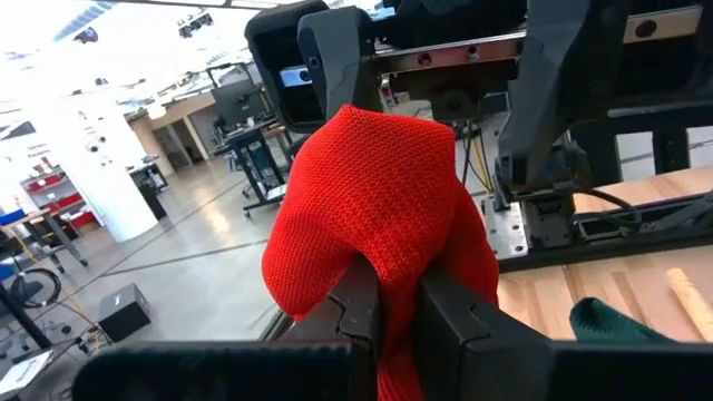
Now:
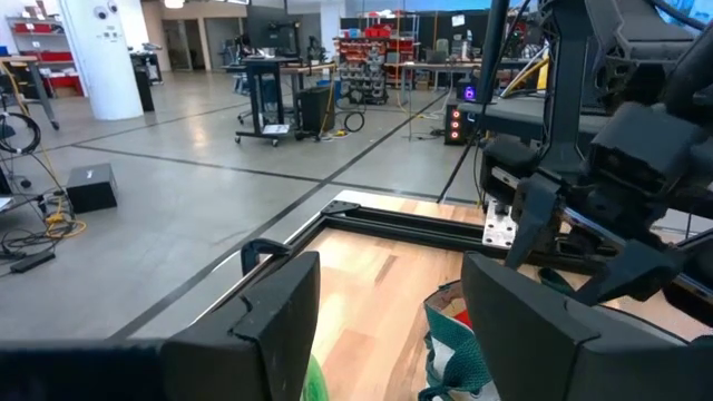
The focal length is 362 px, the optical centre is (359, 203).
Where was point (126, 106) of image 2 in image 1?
[141, 220]
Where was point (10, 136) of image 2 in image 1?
[37, 292]
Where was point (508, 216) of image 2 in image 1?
[511, 210]
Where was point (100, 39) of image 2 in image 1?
[99, 170]
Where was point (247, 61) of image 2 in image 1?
[230, 139]
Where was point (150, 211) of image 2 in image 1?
[183, 314]
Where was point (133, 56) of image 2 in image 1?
[134, 173]
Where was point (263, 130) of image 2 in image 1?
[267, 197]
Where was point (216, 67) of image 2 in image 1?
[210, 154]
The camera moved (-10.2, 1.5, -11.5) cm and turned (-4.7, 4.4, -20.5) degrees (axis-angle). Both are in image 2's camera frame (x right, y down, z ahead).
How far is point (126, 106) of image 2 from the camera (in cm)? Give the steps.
Match in image 1: (141, 220)
Lens distortion: small
Corrected for the turn = (141, 220) rotated by (4.7, -4.4, 20.5) degrees = (114, 104)
Parallax in x = 114 - 126 = -12 px
Pixels from centre = 114 - 359 = -245 px
Depth = (focal length · move right - pixels from centre · move ahead) / parallax = (362 · (-10.2) - (-245) · (-11.5)) / (-12) = (-3692.4 - 2817.5) / (-12) = -6509.9 / (-12) = 542.5 cm
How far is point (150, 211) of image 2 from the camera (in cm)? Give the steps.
Match in image 1: (183, 314)
Lens distortion: small
Corrected for the turn = (183, 314) rotated by (4.7, -4.4, 20.5) degrees = (127, 212)
Parallax in x = 127 - 150 = -23 px
Pixels from centre = 127 - 359 = -232 px
Depth = (focal length · move right - pixels from centre · move ahead) / parallax = (362 · (-10.2) - (-232) · (-11.5)) / (-23) = (-3692.4 - 2668) / (-23) = -6360.4 / (-23) = 276.5 cm
